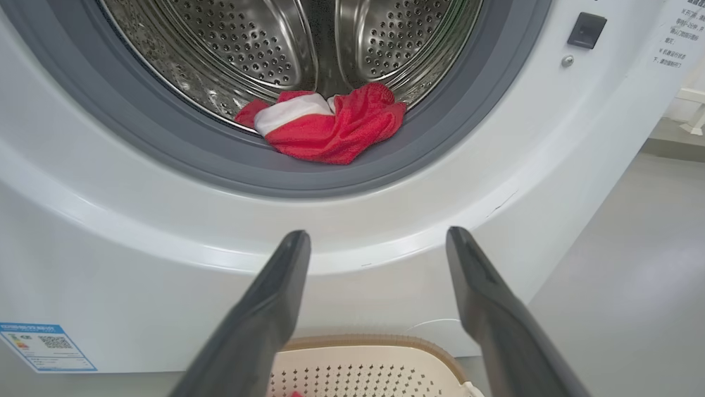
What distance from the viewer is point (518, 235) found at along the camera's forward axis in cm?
31.5

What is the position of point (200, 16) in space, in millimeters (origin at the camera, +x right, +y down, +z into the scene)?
(-227, -270, 514)

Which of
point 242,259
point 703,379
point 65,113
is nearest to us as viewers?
point 65,113

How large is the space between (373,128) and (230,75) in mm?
378

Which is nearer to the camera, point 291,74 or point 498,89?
point 498,89

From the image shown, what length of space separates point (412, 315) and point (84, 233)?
0.310 meters

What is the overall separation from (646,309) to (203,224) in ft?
2.494

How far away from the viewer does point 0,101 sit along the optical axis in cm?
22.3

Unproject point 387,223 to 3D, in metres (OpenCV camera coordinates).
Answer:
(0.031, 0.023, 0.318)

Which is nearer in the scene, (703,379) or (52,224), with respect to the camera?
(52,224)

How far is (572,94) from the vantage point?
0.242m

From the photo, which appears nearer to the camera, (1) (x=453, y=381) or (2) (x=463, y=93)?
(2) (x=463, y=93)

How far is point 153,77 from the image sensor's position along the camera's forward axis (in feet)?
0.962

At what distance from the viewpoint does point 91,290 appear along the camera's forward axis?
1.061 feet

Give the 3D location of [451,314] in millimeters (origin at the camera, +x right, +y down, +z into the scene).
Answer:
(112, 132, 394)

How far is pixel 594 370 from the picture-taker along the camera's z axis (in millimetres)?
498

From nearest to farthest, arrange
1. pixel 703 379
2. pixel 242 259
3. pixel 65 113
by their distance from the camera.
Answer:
pixel 65 113 → pixel 242 259 → pixel 703 379

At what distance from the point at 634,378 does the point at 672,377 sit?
0.240ft

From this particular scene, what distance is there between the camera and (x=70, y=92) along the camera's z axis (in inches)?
8.79

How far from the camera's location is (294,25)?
0.509 m

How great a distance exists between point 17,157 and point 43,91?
0.058 meters

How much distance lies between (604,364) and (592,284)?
173 mm

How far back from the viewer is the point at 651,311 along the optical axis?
596 millimetres
